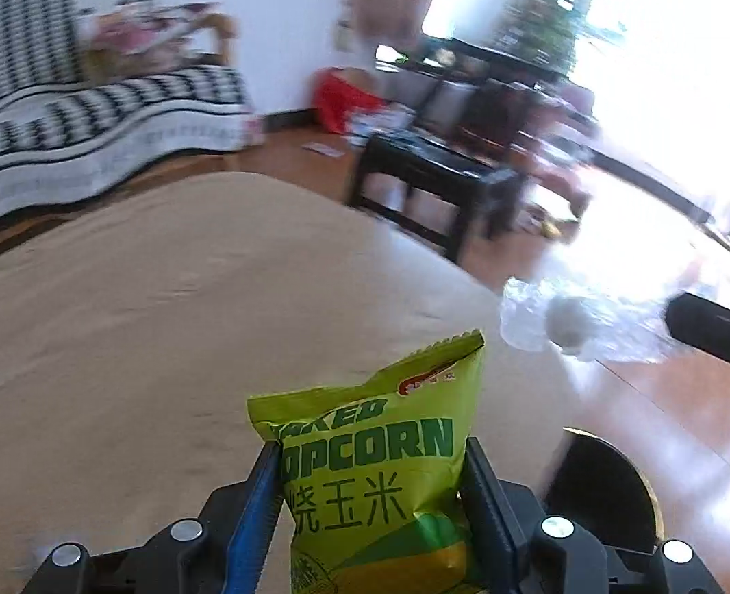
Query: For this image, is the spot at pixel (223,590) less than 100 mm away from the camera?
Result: yes
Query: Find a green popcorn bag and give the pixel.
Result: (376,503)
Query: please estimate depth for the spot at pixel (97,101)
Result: 747 mm
